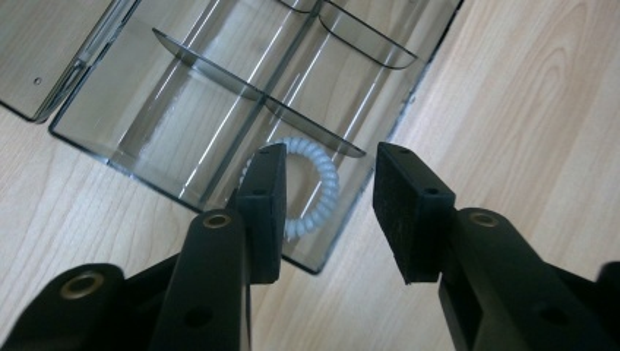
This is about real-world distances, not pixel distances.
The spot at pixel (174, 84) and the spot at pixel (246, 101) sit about 40 millimetres from each other.
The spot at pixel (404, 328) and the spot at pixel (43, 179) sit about 214 millimetres from each other.
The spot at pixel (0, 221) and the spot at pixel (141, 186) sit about 68 millimetres from each other.
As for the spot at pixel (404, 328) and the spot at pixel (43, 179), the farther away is the spot at pixel (404, 328).
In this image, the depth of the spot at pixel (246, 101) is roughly 178 millimetres.
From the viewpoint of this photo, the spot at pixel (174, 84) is 173 millimetres away.
